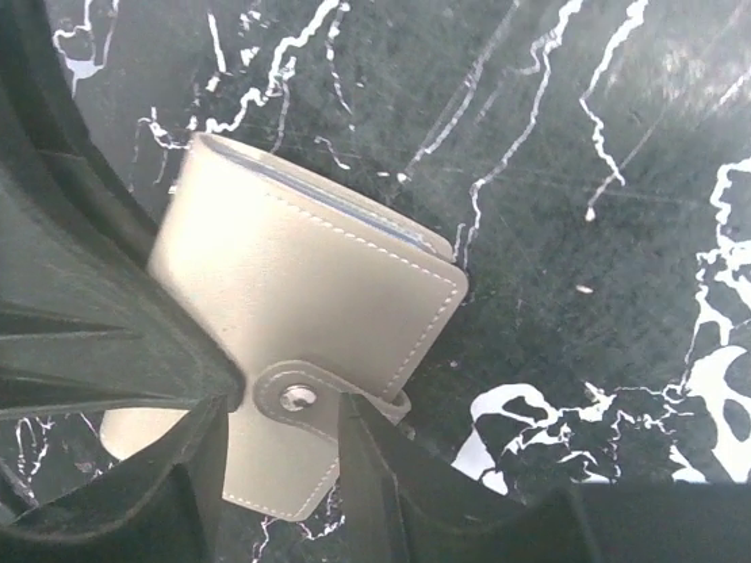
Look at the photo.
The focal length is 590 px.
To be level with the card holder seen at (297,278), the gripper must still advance 2.6 centimetres.
